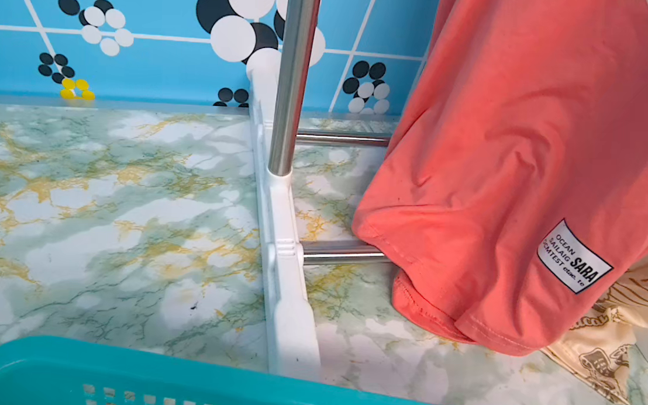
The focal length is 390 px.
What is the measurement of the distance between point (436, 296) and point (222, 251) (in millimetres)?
211

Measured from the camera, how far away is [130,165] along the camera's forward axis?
40.6 cm

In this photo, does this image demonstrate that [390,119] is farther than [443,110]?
Yes

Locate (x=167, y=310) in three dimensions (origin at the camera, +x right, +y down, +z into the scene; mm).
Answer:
(-133, 85, 320)

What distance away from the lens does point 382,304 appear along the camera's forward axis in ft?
1.273

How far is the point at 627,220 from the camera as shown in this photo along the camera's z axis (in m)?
0.291

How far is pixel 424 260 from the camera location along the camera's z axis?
0.381 m

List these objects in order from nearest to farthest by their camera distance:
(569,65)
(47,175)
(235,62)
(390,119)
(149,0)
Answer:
(569,65)
(47,175)
(149,0)
(235,62)
(390,119)

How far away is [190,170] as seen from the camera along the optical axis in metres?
0.424

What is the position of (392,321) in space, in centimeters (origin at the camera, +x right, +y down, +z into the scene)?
(6.4, 10.6, 37.9)

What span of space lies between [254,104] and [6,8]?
10.90 inches

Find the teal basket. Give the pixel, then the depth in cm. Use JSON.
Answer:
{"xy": [3, 371], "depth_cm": 17.5}

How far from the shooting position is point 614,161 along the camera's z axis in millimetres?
300

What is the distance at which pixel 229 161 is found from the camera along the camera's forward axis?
1.472 feet

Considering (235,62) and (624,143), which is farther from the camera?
(235,62)

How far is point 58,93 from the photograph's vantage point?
46.2 centimetres

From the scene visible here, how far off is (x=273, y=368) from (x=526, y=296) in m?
0.219

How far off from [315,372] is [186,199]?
8.37 inches
